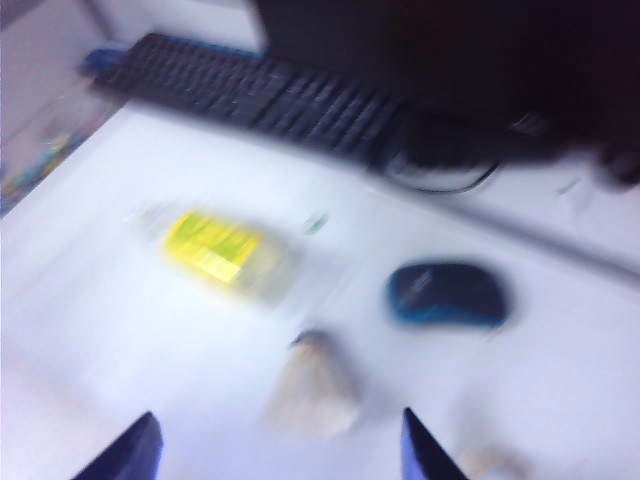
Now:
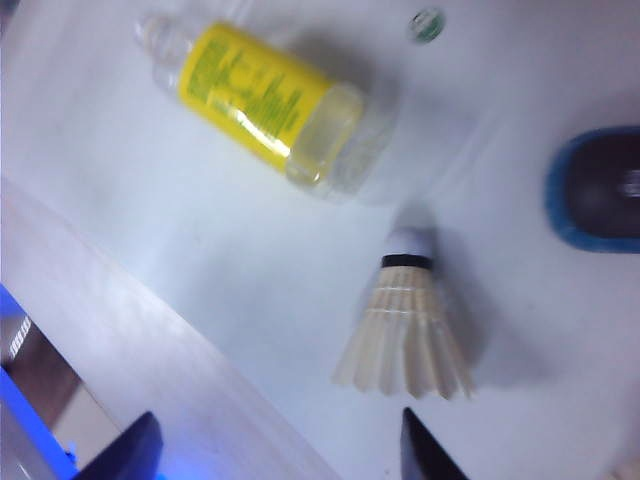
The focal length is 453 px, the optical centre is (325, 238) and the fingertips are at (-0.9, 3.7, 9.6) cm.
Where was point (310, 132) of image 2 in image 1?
[250, 260]
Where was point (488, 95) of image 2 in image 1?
[352, 253]
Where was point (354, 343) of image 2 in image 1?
[278, 389]
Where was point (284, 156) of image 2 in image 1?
[234, 272]
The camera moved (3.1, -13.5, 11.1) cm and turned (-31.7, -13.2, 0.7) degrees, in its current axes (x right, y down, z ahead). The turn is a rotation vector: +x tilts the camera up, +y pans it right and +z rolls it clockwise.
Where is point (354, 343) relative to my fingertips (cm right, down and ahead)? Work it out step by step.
In image 1: (278, 389)
Lens distortion: small
Corrected for the turn = (278, 389) rotated by (31.7, 13.2, -0.7) degrees = (386, 130)
Shift in y = 130 − 343 = -213 px
Pixels from centre = 130 − 238 = -108 px
Depth = (focal length × move down − pixels from centre × move ahead) ÷ shift = (453 × (-13.5) − (-108) × 11.1) ÷ (-213) = (-6115.5 − (-1198.8)) ÷ (-213) = -4916.7 ÷ (-213) = 23.1 cm
Right of the camera = (x − centre x) × depth ÷ focal length = (354 − 325) × 23.1 ÷ 453 = 1.5 cm
Down from the camera = (y − centre y) × depth ÷ focal length = (343 − 238) × 23.1 ÷ 453 = 5.4 cm
Offset = (right, down, depth) − fingertips = (1.5, 5.4, 23.1) − (-0.9, 3.7, 9.6) = (2.4, 1.7, 13.5) cm
Between the fingers? no
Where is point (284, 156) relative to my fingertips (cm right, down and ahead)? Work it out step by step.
In image 1: (234, 272)
Lens distortion: small
Corrected for the turn = (234, 272) rotated by (31.7, 13.2, -0.7) degrees = (337, 5)
Shift in y = 5 − 156 = -151 px
Pixels from centre = 5 − 238 = -233 px
Depth = (focal length × move down − pixels from centre × move ahead) ÷ shift = (453 × (-13.5) − (-233) × 11.1) ÷ (-151) = (-6115.5 − (-2586.3)) ÷ (-151) = -3529.2 ÷ (-151) = 23.4 cm
Right of the camera = (x − centre x) × depth ÷ focal length = (284 − 325) × 23.4 ÷ 453 = -2.1 cm
Down from the camera = (y − centre y) × depth ÷ focal length = (156 − 238) × 23.4 ÷ 453 = -4.2 cm
Offset = (right, down, depth) − fingertips = (-2.1, -4.2, 23.4) − (-0.9, 3.7, 9.6) = (-1.2, -7.9, 13.8) cm
Between the fingers? no
